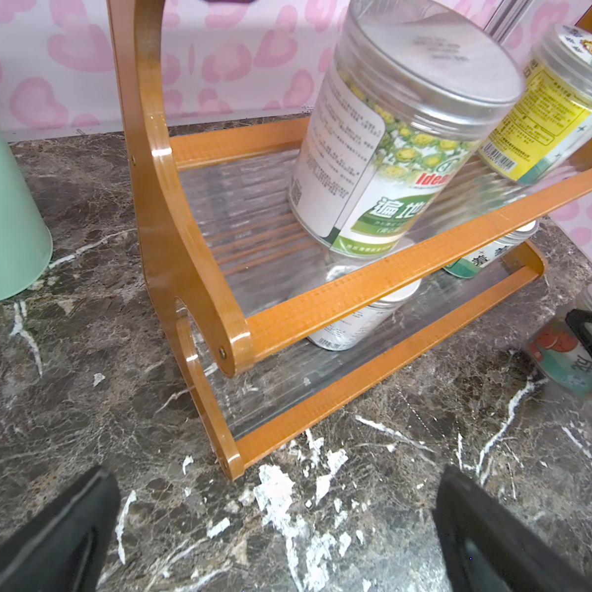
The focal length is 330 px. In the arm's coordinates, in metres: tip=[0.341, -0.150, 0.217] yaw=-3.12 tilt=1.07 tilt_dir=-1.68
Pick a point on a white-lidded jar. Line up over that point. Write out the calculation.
White-lidded jar: at (585, 81)
Spot straight below the gripper: (215, 512)
Offset right in the image ≈ 0.219 m
Offset up in the image ≈ 0.237 m
Image right, in the arm's axes = (cos(yaw), sin(yaw)) = (cos(-3.12), sin(-3.12)) = (-1.000, -0.022)
Image up, in the arm's axes = (-sin(yaw), cos(yaw)) = (0.022, -1.000)
Move = offset right × image right + offset up × image up = 0.219 × (-1.000, -0.022) + 0.237 × (0.022, -1.000) = (-0.214, -0.242) m
Target = tip + move = (0.341, -0.150) + (-0.214, -0.242) = (0.127, -0.392) m
Distance to move = √((-0.214)² + (-0.242)²) = 0.323 m
Lined up before moving (within 0.02 m)? 0.323 ≥ 0.02, so no
